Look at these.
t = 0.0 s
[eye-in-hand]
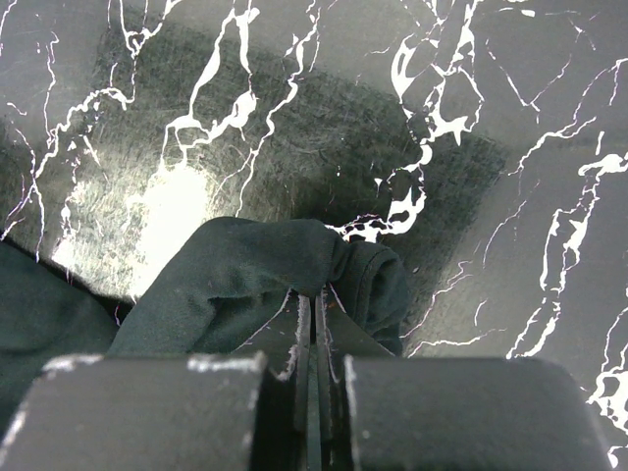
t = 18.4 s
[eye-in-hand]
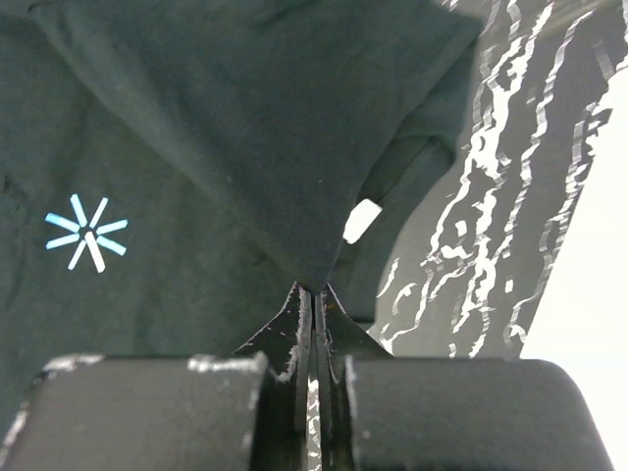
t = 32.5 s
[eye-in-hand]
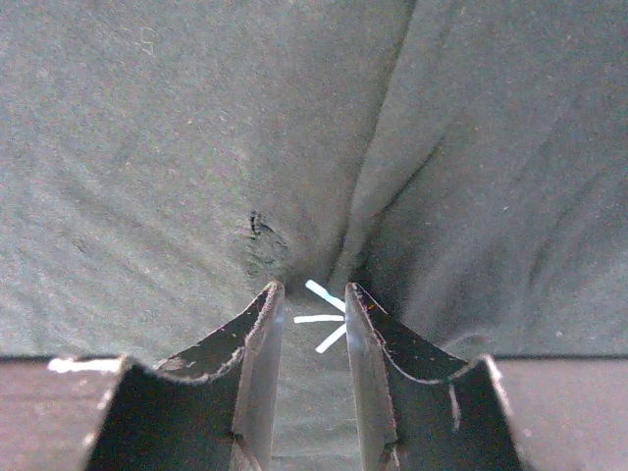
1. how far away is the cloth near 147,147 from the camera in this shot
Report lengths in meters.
0.134
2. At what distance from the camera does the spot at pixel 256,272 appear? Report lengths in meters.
0.156
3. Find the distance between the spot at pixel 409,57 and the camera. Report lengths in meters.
0.117
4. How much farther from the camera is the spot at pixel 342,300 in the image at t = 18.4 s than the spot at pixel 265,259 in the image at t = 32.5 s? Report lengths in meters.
0.149
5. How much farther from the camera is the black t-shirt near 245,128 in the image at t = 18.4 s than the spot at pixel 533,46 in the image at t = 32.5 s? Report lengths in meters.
0.125
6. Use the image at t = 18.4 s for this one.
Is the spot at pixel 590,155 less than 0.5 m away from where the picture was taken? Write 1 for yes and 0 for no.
1
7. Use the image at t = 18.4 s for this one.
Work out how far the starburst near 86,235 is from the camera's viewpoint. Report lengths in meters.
0.267
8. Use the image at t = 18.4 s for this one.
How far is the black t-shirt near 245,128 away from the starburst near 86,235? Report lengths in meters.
0.137
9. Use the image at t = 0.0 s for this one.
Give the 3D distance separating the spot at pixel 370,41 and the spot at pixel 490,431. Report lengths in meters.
0.207
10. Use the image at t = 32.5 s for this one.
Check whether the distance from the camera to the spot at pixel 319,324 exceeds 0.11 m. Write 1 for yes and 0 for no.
1
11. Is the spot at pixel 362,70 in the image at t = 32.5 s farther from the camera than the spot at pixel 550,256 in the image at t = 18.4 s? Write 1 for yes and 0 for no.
0
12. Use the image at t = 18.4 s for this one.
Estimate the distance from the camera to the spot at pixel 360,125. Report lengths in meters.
0.263
